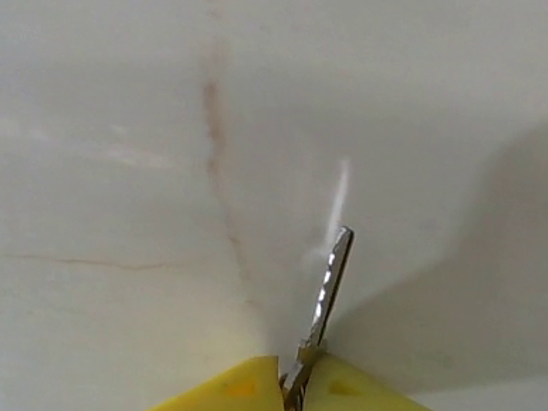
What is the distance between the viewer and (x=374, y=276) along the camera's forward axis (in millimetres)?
86

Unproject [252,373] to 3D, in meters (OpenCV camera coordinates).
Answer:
(-0.003, 0.026, 0.086)

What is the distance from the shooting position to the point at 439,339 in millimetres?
90

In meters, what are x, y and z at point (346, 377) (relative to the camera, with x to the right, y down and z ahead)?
(0.011, 0.026, 0.085)

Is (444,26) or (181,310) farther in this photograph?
(181,310)

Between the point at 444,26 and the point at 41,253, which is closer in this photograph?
the point at 444,26

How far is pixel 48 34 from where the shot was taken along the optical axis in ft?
0.250

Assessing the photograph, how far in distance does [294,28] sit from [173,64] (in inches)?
0.68

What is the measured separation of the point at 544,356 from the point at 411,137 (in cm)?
4.4

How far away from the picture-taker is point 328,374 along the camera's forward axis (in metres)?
0.086

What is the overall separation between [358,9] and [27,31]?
0.045 m

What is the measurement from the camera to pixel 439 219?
0.265 feet

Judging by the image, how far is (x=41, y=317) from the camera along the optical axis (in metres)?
0.098

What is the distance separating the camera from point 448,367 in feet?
0.302

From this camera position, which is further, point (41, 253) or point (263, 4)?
point (41, 253)

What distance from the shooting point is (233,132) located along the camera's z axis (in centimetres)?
7.9

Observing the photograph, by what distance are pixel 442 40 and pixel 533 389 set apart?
0.198 ft

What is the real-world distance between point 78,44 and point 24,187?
25mm

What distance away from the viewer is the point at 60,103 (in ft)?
0.264

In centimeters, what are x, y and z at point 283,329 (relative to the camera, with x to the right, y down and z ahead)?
(0.2, 2.1, 9.3)
